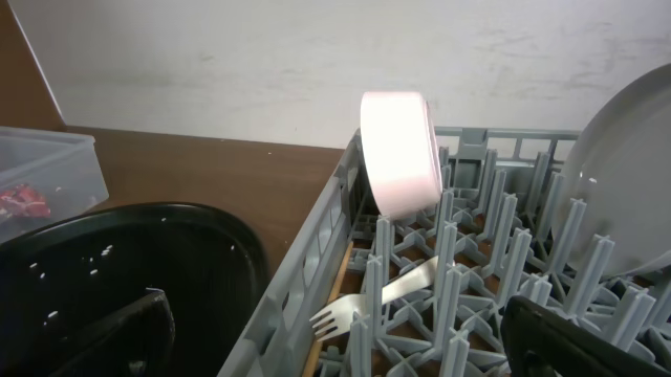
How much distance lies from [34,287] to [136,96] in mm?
544

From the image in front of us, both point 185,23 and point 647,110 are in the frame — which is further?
point 185,23

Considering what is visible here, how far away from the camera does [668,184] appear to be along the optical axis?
261 mm

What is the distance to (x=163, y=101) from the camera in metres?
0.763

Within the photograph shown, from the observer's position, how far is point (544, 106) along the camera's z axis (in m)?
0.521

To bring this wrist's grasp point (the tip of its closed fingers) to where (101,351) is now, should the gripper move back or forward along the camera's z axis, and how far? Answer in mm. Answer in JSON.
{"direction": "back", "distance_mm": 28}

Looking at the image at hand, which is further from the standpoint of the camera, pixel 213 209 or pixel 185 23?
pixel 185 23

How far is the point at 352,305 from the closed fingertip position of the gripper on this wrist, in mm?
182

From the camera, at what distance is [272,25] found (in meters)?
0.604

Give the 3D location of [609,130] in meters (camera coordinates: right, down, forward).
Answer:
(0.272, -0.056, 0.331)

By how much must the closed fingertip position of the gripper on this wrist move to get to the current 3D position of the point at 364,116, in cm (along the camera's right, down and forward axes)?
(2.5, -9.0, 16.9)

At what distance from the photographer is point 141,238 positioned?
0.429 m

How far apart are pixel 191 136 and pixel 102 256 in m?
0.433

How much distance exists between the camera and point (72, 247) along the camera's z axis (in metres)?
0.418

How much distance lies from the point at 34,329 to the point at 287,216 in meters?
0.280

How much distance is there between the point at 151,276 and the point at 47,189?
7.46 inches

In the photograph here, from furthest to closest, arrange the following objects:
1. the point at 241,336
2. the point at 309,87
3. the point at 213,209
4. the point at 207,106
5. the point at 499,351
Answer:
the point at 207,106
the point at 309,87
the point at 213,209
the point at 499,351
the point at 241,336

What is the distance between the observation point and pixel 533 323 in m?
0.080

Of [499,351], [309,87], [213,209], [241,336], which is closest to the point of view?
[241,336]

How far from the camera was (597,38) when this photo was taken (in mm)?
463

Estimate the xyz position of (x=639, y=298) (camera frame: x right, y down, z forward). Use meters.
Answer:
(0.180, 0.066, 0.199)

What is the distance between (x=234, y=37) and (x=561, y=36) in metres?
0.537

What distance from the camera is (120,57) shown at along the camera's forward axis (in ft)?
2.452

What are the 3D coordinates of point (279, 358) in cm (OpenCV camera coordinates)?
(-3.2, 10.2, 20.2)

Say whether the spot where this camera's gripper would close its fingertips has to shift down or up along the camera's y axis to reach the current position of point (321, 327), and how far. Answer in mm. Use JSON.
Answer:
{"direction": "down", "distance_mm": 71}

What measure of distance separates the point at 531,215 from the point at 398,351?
25.9 centimetres

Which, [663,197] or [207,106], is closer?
[663,197]
